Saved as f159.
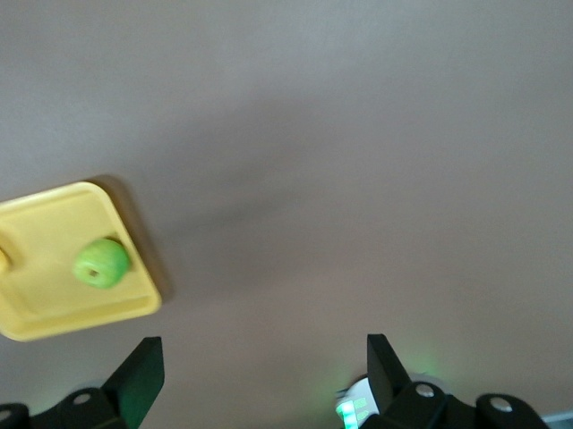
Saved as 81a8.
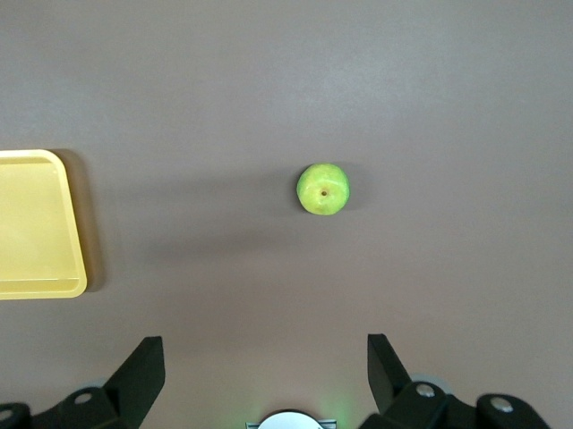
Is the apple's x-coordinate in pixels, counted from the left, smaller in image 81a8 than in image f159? No.
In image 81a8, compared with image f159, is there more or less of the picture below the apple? More.
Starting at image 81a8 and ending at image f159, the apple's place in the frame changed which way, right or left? Left.
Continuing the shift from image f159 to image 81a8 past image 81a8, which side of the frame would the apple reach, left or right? Right.
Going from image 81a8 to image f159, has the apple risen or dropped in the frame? Dropped.
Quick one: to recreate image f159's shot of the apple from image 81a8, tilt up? Yes.
